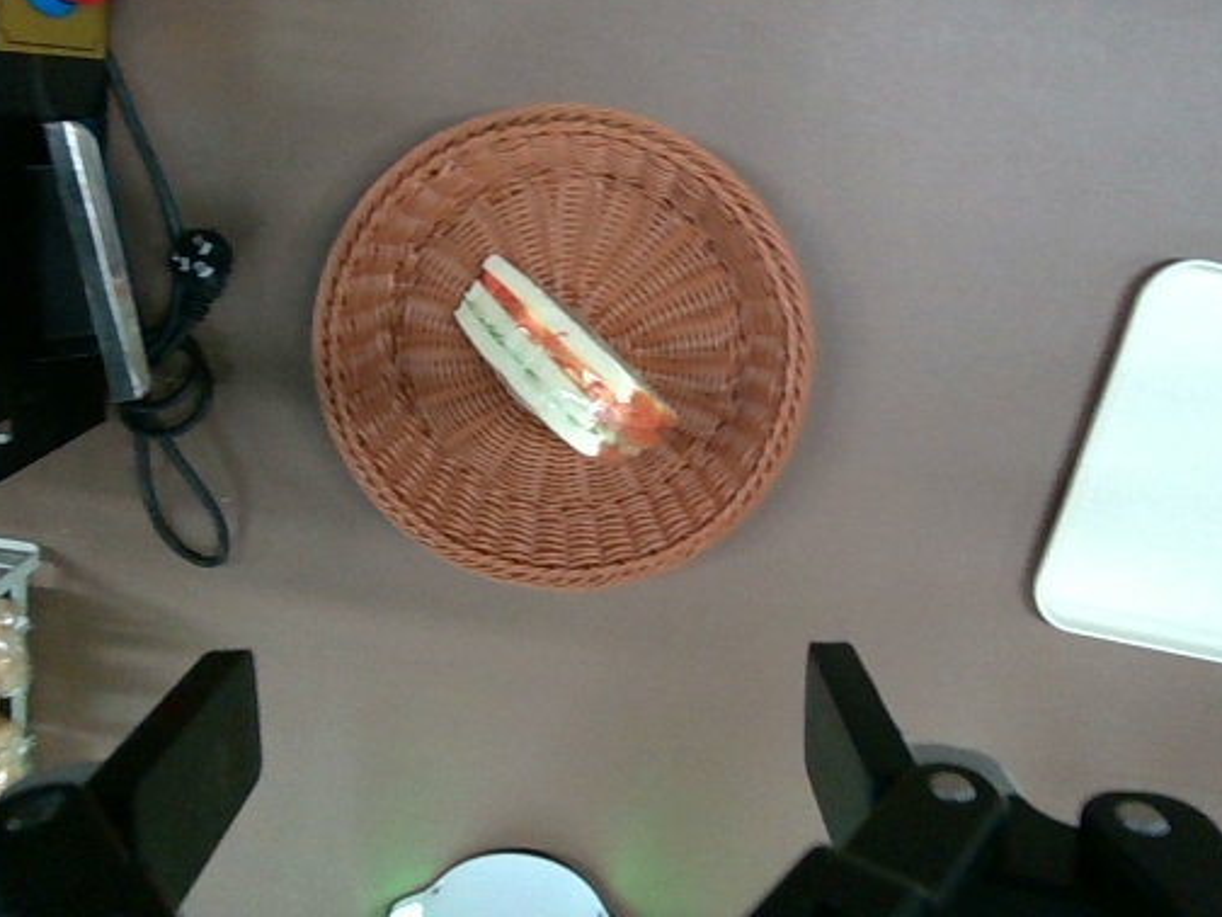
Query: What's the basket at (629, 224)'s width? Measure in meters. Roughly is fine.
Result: 0.29
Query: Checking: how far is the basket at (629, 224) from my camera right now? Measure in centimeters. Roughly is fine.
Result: 57
